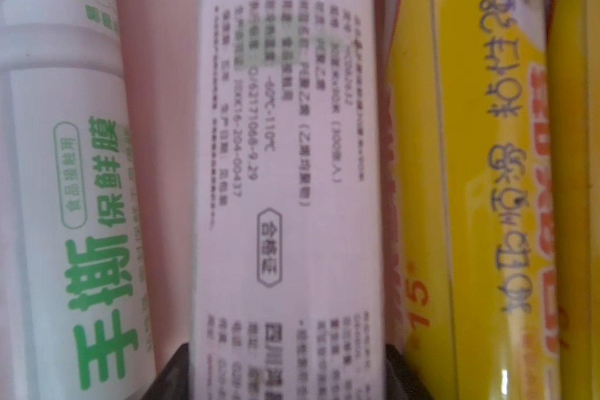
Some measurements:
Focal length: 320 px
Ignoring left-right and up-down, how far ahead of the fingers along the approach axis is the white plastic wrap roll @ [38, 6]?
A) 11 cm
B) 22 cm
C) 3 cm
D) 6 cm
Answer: D) 6 cm
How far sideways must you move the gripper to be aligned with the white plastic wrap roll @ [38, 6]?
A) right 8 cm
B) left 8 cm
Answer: B) left 8 cm
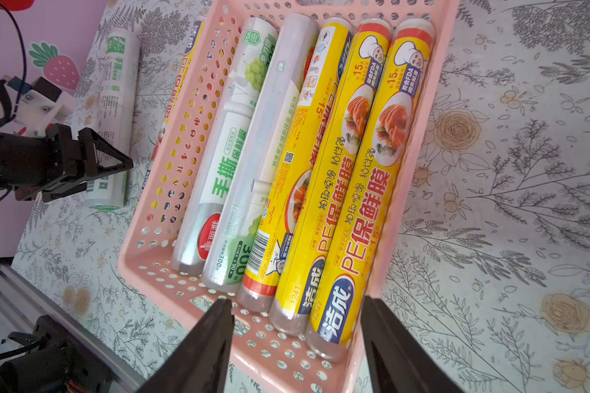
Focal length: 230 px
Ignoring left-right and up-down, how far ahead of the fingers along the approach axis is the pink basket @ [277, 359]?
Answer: 5 cm
